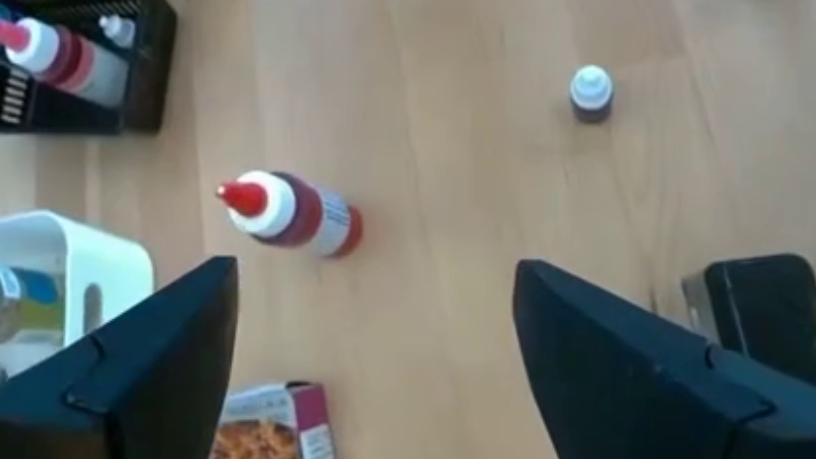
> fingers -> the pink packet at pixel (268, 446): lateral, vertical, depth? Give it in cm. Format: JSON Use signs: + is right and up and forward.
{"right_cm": -3.3, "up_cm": -17.6, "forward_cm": 15.2}
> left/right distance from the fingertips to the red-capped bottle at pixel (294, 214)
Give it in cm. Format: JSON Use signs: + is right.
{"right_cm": -2.0}
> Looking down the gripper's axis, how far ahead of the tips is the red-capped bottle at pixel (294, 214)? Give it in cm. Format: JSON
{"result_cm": 16.8}
